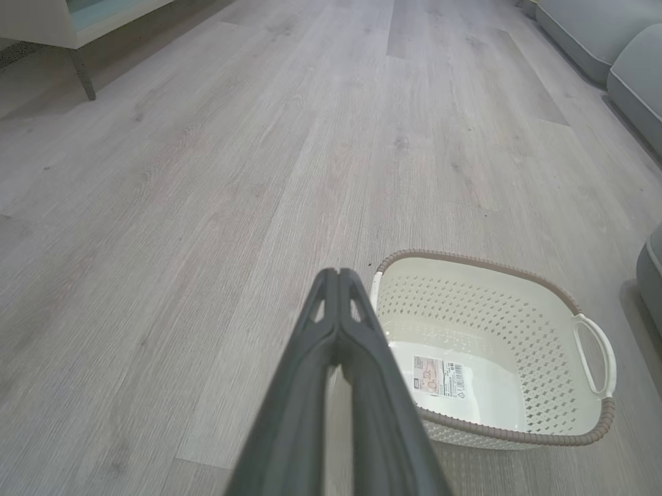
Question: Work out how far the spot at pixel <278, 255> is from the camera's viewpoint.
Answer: The spot at pixel <278, 255> sits about 0.679 meters away.

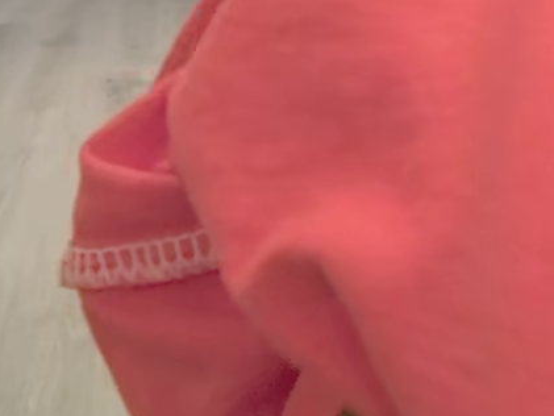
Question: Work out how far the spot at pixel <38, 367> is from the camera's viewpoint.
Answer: The spot at pixel <38, 367> sits about 1.105 meters away.

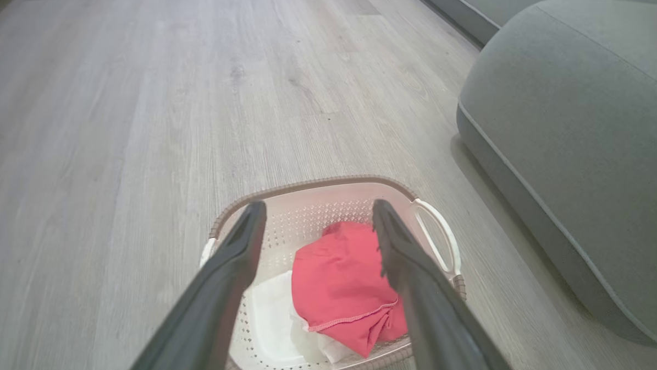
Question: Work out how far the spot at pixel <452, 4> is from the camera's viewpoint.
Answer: The spot at pixel <452, 4> sits about 1.136 meters away.

